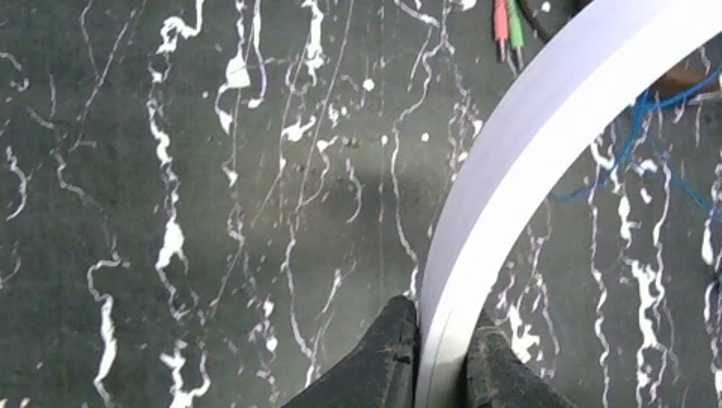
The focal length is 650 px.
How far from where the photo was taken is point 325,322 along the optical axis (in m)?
0.41

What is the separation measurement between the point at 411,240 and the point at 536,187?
1.089 feet

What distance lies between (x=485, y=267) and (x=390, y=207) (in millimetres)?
323

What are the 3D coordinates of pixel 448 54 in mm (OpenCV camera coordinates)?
(59, -98, 432)

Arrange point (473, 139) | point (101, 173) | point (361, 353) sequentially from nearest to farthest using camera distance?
point (361, 353), point (101, 173), point (473, 139)

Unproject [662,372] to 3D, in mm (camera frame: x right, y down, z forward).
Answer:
(219, 122, 442)

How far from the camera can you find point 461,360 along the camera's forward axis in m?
0.11

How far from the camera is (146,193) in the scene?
0.40 metres

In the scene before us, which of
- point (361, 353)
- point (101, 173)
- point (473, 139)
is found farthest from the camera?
point (473, 139)

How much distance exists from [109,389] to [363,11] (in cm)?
27.6

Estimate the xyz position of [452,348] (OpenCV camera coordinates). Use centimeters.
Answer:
(1.5, 2.4, 10.5)

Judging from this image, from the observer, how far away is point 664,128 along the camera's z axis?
0.45m

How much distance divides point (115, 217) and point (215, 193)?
5.8cm

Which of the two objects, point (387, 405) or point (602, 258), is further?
point (602, 258)

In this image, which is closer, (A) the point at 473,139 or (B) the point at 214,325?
(B) the point at 214,325

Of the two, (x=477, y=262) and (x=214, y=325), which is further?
(x=214, y=325)

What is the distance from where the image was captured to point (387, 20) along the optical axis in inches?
16.82

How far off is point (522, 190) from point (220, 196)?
33.4 centimetres

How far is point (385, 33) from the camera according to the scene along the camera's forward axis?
42.7 cm

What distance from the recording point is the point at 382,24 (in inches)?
16.80

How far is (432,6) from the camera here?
1.416 feet

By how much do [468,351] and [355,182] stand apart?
0.31m

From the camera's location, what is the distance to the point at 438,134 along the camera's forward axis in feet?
1.41
